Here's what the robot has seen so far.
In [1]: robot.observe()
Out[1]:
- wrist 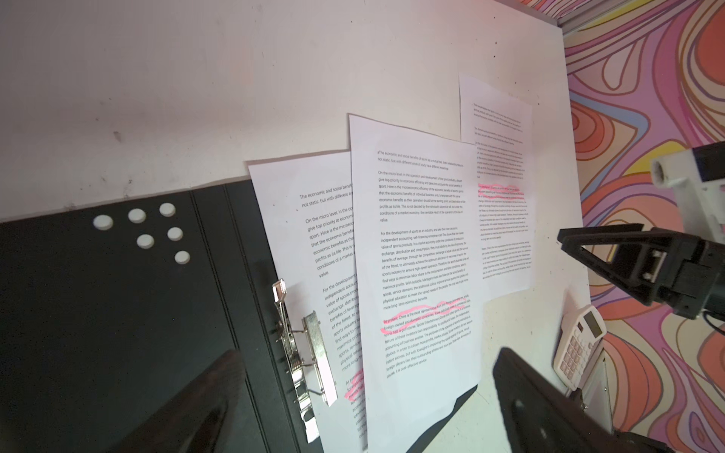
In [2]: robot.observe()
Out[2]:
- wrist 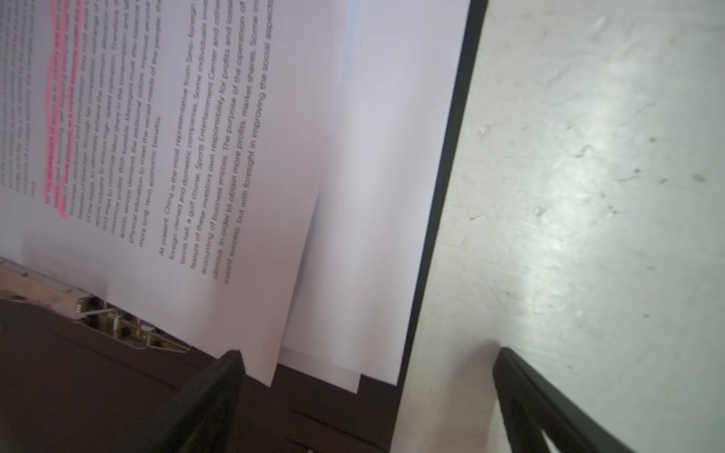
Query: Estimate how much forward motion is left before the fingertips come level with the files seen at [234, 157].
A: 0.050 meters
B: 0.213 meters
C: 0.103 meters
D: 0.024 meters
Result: A
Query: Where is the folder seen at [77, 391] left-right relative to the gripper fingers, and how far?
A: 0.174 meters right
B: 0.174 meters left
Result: B
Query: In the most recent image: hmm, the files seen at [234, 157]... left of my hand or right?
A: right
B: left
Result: B
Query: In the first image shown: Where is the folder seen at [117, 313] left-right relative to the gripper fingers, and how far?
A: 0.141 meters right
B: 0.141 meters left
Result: B
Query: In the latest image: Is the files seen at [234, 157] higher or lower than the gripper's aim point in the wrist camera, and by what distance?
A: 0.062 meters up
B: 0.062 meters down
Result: A
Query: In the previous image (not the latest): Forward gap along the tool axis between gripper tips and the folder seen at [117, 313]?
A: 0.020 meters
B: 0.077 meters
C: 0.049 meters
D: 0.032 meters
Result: C
